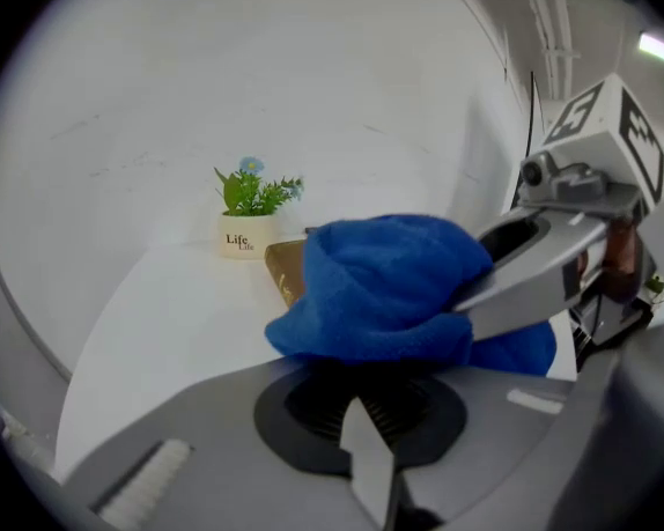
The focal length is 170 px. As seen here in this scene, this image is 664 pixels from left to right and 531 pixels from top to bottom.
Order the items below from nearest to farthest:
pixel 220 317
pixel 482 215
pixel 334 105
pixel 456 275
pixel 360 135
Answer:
1. pixel 456 275
2. pixel 220 317
3. pixel 334 105
4. pixel 360 135
5. pixel 482 215

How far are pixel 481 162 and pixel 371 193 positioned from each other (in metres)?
0.906

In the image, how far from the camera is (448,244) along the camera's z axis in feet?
0.225

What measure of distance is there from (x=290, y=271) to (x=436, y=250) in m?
0.158

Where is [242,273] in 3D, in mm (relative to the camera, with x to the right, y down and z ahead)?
(-137, 13, 254)

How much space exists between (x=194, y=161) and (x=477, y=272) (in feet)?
1.455

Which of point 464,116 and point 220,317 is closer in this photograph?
point 220,317

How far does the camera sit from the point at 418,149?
0.493 meters

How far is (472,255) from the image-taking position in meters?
0.068

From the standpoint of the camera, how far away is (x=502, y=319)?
5.7 cm

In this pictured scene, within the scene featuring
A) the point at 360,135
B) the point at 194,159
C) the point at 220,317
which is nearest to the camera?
the point at 220,317

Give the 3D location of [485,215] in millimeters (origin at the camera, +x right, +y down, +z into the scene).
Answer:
(1200, -388, 1052)

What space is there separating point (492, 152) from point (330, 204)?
1.258m

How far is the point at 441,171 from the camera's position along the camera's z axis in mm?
593

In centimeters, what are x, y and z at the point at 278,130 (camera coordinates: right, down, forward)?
(-11.9, -28.6, 30.8)

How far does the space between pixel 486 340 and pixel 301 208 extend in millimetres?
424

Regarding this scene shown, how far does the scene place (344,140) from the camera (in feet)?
1.251

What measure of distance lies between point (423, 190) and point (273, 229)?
23.14 inches

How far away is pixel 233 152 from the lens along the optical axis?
0.291m

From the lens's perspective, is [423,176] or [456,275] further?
[423,176]

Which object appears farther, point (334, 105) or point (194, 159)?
point (334, 105)

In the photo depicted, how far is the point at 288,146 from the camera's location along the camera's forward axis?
0.335 metres

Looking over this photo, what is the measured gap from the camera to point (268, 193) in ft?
0.882
